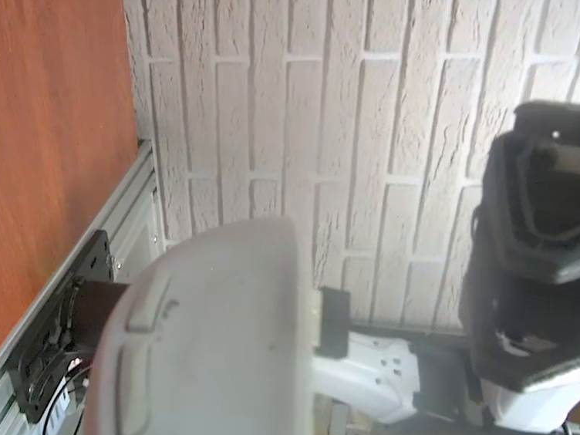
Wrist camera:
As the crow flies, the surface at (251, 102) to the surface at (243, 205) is 14.5 centimetres.
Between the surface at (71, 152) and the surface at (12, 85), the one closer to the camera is the surface at (12, 85).
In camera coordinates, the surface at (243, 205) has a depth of 75.5 centimetres.
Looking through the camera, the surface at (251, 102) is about 68.4 centimetres away.
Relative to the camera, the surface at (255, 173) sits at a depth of 73.1 centimetres.
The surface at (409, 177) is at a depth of 71.7 centimetres.
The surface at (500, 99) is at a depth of 66.1 centimetres.
